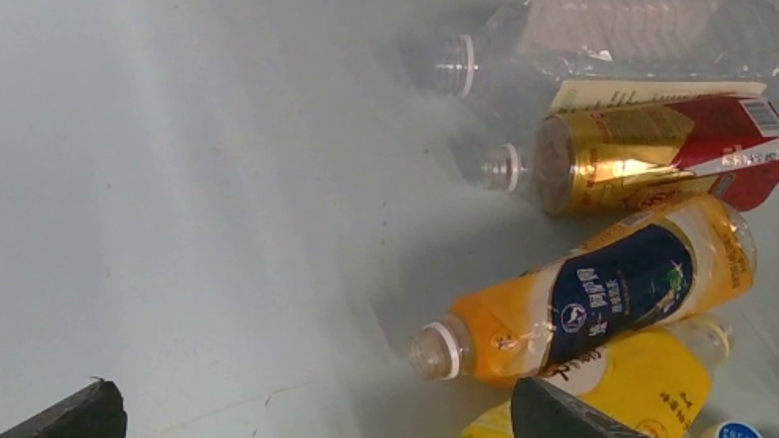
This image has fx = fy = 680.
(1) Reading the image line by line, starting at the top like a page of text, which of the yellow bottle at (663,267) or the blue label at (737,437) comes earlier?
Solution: The yellow bottle.
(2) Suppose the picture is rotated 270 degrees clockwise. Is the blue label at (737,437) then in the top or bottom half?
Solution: Top.
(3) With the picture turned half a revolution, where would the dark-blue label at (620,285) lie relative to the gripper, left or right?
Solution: Left.
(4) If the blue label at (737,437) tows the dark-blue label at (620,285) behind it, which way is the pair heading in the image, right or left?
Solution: Right.
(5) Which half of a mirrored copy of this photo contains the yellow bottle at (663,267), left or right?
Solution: Left.
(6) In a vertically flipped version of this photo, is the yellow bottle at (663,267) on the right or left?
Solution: Right.
